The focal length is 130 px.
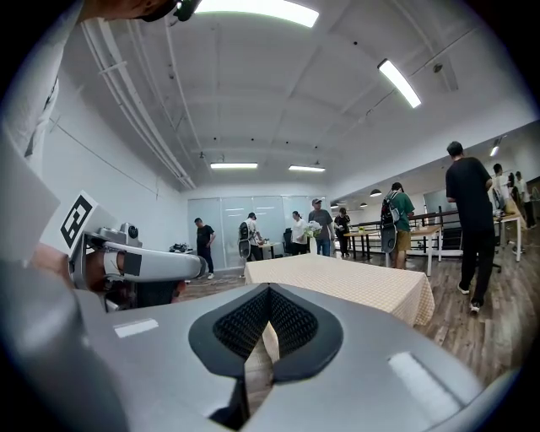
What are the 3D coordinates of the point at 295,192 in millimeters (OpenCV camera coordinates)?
(960, -931, 4642)

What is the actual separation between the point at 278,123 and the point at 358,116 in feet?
6.938

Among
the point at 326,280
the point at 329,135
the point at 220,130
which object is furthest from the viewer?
the point at 329,135

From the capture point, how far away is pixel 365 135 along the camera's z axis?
2967mm

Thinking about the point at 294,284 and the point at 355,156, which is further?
the point at 355,156

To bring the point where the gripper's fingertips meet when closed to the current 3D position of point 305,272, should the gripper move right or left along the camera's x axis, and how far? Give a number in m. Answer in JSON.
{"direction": "right", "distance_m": 0.259}

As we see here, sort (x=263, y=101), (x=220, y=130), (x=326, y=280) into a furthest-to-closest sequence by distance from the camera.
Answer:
1. (x=220, y=130)
2. (x=263, y=101)
3. (x=326, y=280)

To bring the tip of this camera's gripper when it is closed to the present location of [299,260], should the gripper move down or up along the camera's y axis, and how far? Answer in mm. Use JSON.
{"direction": "down", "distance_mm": 379}

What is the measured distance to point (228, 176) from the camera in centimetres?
404.3

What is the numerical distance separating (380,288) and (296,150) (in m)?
4.072

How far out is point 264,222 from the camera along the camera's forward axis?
13.710ft

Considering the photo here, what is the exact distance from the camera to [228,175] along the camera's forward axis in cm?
404.7

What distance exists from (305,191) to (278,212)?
4.709 ft

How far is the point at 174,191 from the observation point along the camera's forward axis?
10.270 feet

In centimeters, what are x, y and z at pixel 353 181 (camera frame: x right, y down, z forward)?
(286.6, -124.1, 385.6)

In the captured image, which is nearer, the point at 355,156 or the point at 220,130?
the point at 220,130

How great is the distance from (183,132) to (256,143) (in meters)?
1.995

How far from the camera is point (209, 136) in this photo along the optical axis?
2.835 meters

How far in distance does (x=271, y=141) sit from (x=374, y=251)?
4.569 m

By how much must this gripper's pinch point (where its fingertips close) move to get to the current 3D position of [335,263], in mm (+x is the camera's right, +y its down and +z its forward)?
(545, 325, 842)

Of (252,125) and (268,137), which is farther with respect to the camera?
(268,137)

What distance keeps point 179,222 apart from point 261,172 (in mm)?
3117

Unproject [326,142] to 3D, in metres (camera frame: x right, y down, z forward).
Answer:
(1.827, -2.428, 3.538)

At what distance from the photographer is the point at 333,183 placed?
4752 mm

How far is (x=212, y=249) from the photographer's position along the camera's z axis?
11.942 feet

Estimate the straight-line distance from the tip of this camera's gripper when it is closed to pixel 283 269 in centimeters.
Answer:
95.3

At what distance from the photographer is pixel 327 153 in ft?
13.022
